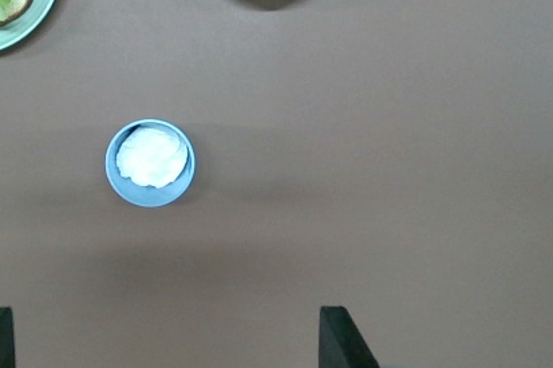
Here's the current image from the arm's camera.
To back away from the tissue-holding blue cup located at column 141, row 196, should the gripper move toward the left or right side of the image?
right
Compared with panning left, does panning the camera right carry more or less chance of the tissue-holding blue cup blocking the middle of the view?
less
